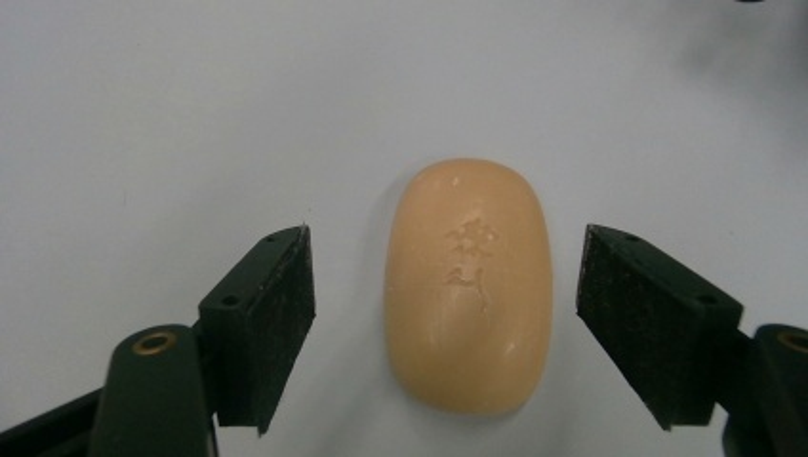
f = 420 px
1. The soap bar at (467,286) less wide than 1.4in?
no
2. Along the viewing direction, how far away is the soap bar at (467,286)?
around 13.3cm
